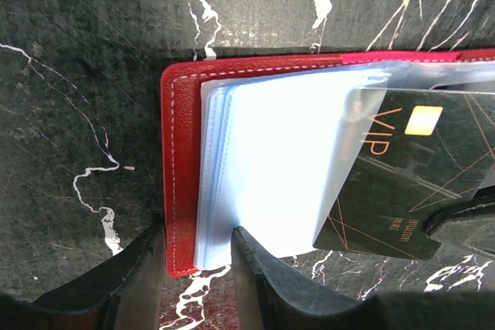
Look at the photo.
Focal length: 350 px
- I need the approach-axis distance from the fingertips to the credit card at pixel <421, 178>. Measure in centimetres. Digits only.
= 0.6
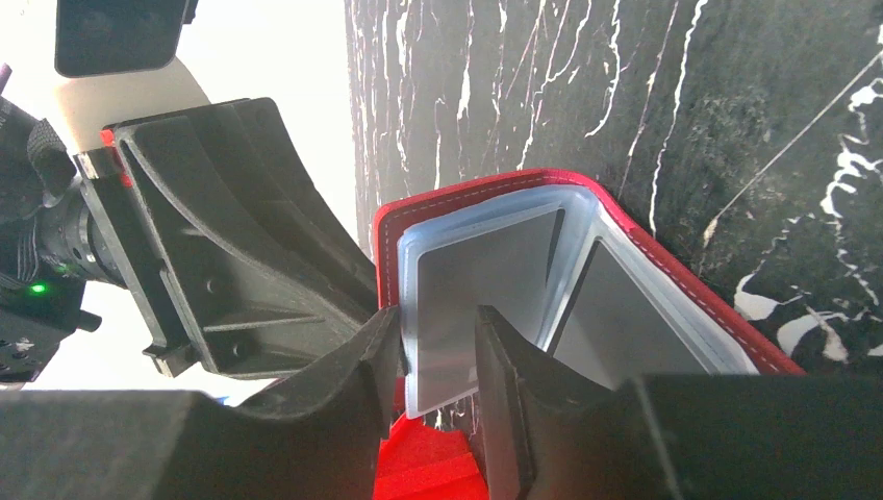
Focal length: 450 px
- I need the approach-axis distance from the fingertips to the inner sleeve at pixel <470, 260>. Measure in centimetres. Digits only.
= 0.9
